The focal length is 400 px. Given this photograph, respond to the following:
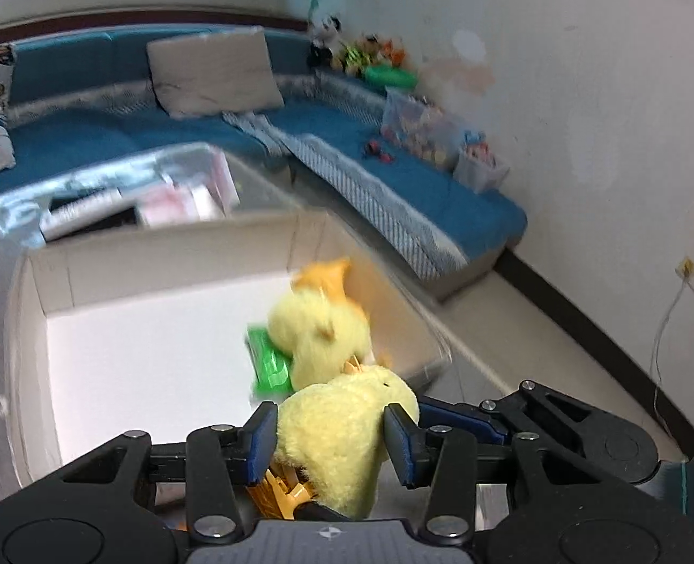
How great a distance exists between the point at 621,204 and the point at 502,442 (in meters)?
1.724

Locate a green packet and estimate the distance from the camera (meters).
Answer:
[270, 362], 0.281 meters

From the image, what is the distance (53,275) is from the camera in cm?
25.3

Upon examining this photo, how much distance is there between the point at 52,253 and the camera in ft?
0.796

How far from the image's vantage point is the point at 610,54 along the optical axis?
1.222 meters

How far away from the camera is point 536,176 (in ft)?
5.439

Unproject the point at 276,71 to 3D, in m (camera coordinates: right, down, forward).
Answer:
(-0.366, -1.154, 1.940)

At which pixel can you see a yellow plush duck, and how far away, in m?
(340,437), 0.132 m

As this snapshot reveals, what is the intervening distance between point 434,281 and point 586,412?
1206mm

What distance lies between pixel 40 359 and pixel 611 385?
6.635 feet

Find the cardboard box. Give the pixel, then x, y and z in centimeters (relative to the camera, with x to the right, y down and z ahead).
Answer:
[29,368], at (-20.1, 4.9, 19.0)

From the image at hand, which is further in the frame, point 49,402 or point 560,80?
point 560,80

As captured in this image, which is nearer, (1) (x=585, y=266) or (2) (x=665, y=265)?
(2) (x=665, y=265)

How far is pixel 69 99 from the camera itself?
50.14 inches

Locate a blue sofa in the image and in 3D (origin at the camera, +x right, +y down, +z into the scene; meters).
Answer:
(383, 175), at (0.140, -0.410, 1.495)

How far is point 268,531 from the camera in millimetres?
57

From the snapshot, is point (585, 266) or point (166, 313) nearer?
point (166, 313)

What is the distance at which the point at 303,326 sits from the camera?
0.263 metres

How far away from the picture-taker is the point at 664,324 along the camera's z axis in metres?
1.374

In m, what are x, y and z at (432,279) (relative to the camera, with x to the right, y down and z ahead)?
(0.279, -0.012, 1.296)

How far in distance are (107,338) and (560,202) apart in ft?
5.963
